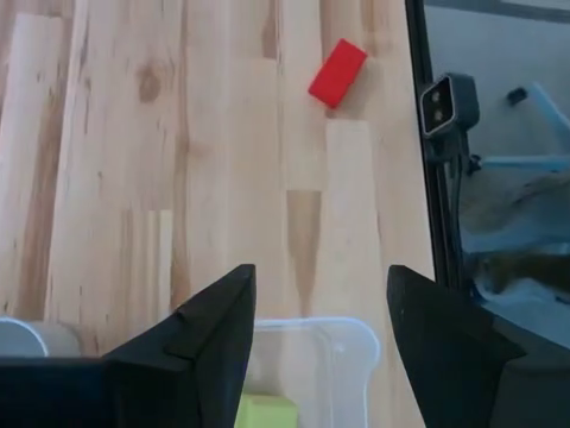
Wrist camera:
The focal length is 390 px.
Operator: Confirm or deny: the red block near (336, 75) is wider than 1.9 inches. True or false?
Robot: False
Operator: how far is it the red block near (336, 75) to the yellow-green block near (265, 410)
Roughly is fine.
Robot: Just about 11 inches.
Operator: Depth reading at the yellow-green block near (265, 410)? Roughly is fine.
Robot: The depth is 11 inches.
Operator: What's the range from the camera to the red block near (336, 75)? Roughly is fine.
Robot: Estimated at 14 inches.
